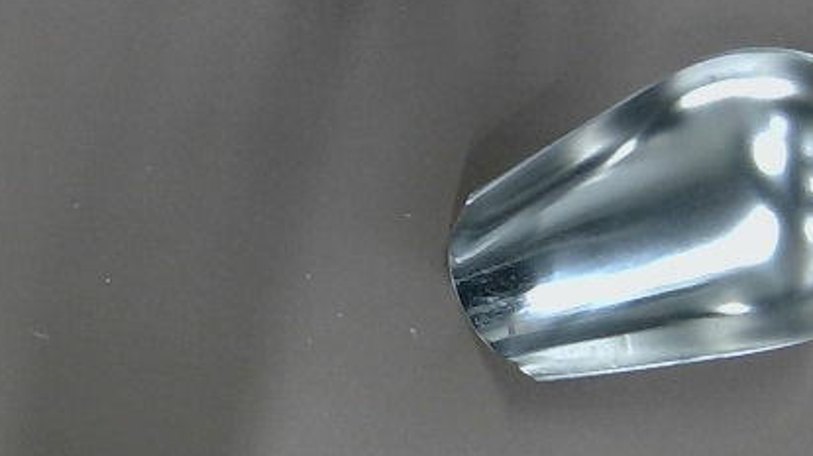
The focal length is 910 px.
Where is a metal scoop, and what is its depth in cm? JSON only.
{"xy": [723, 215], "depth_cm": 28.7}
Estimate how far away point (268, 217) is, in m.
0.333
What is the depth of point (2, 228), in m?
0.337
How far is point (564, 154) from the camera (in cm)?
30.8
